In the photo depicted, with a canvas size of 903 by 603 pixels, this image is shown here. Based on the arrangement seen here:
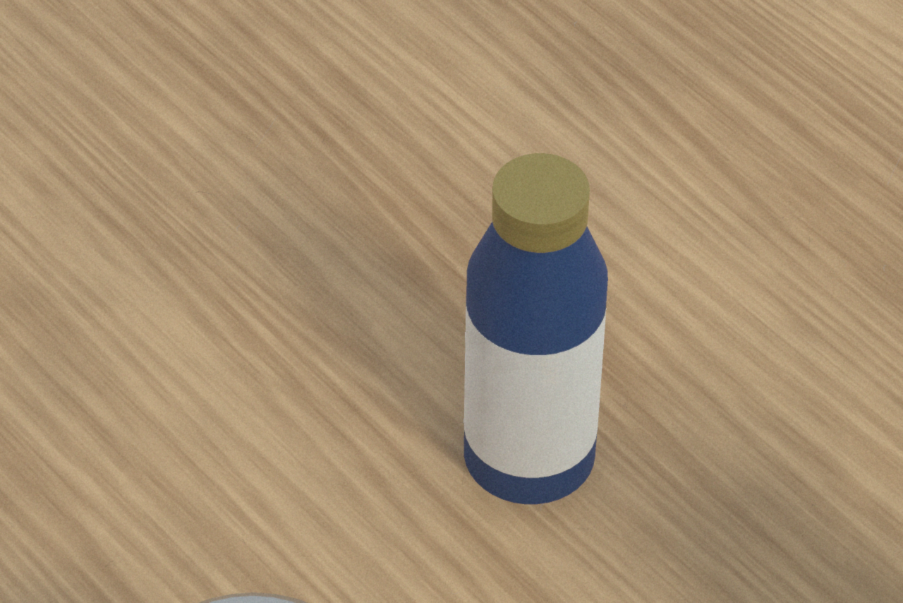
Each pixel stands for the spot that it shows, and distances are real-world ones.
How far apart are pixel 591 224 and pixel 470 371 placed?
0.442 feet

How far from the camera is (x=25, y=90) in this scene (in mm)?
1109

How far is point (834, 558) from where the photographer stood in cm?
96.8

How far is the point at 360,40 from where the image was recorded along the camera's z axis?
1128mm

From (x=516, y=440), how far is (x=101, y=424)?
14.9cm

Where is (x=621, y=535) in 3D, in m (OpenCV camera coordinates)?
(0.057, 0.078, 0.974)

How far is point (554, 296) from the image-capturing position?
0.91 metres

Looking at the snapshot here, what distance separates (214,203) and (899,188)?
0.25m

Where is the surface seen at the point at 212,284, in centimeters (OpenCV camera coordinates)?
(-8.6, -0.6, 104.5)

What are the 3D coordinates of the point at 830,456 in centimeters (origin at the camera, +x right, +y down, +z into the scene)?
(13.0, 5.3, 99.6)

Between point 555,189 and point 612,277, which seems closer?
point 555,189

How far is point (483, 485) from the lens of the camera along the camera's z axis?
984 millimetres

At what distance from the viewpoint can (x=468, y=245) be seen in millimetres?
1058

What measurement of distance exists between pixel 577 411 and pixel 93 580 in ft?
0.56

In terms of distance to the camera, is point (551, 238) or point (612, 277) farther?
point (612, 277)

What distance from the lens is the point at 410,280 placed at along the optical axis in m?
1.05

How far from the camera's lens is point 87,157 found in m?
1.09

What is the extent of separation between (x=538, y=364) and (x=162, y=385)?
156 millimetres

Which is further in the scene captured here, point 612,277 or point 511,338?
point 612,277

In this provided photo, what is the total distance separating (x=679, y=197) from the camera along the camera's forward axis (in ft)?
3.53

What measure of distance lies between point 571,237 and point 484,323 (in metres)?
0.05
